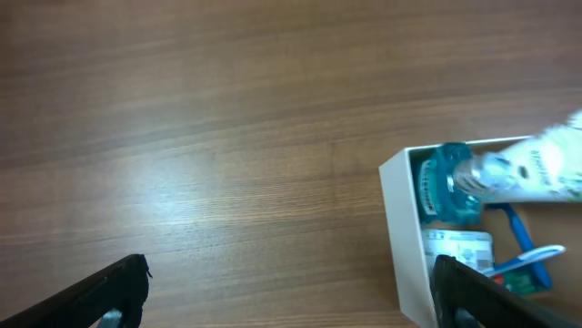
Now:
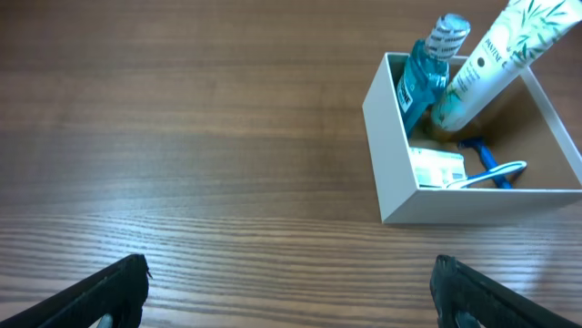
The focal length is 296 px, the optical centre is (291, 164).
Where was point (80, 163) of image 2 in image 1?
hidden
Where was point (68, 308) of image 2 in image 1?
on the gripper
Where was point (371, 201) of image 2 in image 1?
[390, 287]
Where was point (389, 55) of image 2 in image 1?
[410, 149]
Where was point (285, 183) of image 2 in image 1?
[302, 276]
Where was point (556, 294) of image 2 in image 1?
out of view
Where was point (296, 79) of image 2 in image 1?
[302, 138]
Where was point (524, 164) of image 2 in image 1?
[561, 249]
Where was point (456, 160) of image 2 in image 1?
[482, 243]
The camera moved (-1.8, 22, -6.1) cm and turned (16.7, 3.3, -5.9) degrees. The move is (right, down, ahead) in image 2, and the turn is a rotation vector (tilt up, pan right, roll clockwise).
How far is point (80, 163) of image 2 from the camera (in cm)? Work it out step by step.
In image 1: hidden, so can't triangulate
Estimated depth ~ 37.5 cm
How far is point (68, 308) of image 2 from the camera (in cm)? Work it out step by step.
In image 1: it moves with the camera, so can't triangulate
Estimated depth ~ 6.3 cm
